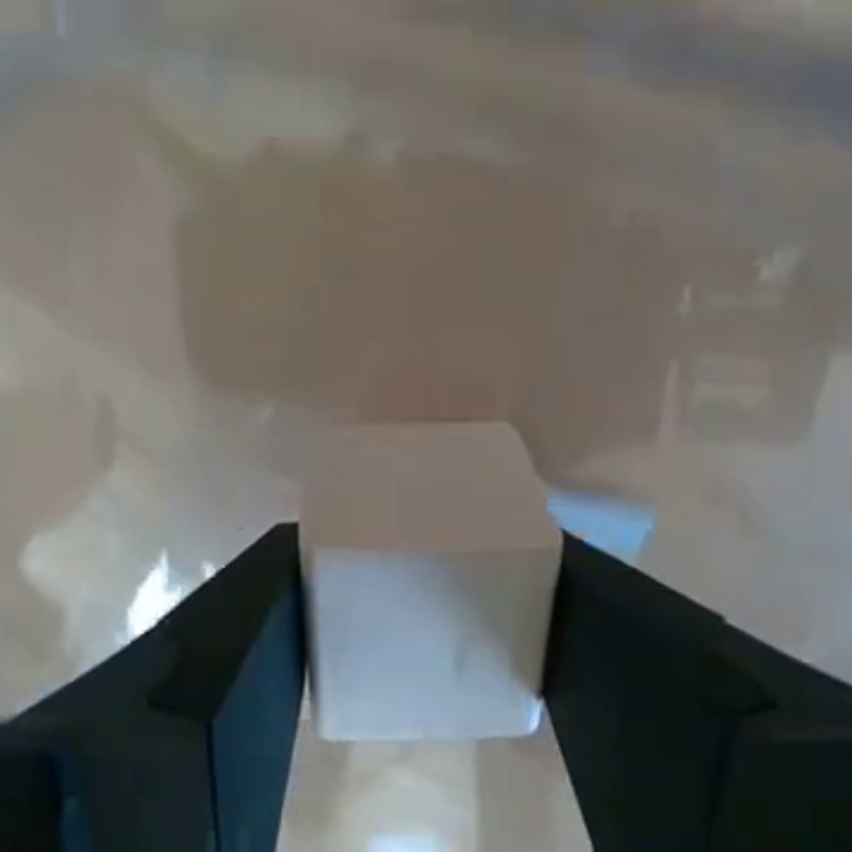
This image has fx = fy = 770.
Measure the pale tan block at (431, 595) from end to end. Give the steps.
Physical size ~ 4.2 cm
Endpoints: (431, 424), (431, 739)
Apparent size = 739 - 424 = 315 px
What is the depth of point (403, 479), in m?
0.098
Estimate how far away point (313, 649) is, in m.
0.089
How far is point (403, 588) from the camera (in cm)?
8.5
